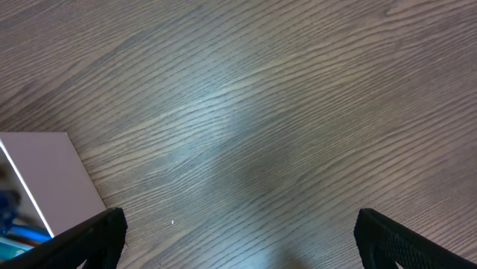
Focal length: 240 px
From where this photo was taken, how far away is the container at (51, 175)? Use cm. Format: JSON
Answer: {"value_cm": 27.2}
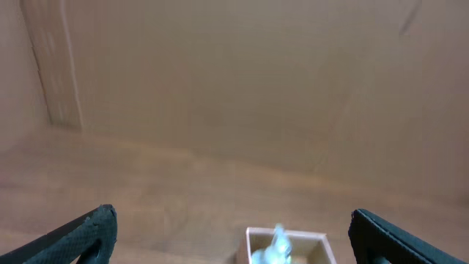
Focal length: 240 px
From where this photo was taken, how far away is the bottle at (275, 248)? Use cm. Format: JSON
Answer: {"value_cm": 43.8}
